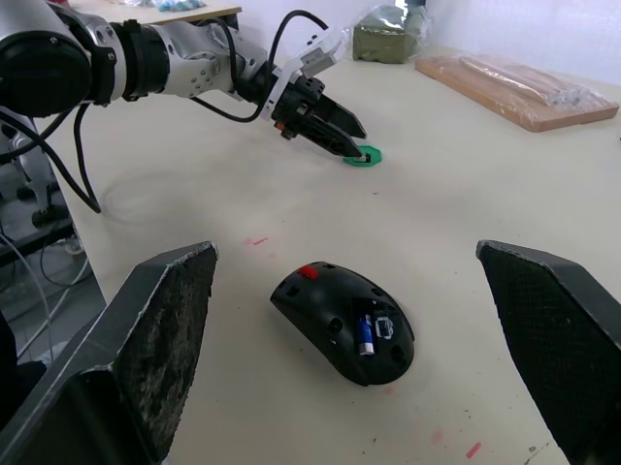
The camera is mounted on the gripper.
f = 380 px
Query: How far away does the blue battery at (x=367, y=334) sit from the point where this was shot, in meters?
Result: 0.23 m
Query: what is distance between the blue battery at (x=367, y=334) and the spot at pixel (x=472, y=411)
Measure in meters.
Result: 0.07 m
Query: Distance from camera to the spot at pixel (x=187, y=325): does it exceed 0.04 m? (Y/N)
Result: Y
Query: Give me the range from the camera to the spot at pixel (x=469, y=425). Measure in meters.
Result: 0.21 m
Query: In this image, which is closer: the spot at pixel (x=290, y=337) or the spot at pixel (x=472, y=411)?
Result: the spot at pixel (x=472, y=411)
Query: Tell me the distance from the viewpoint to the spot at pixel (x=184, y=239). Measure in meters.
Result: 0.35 m
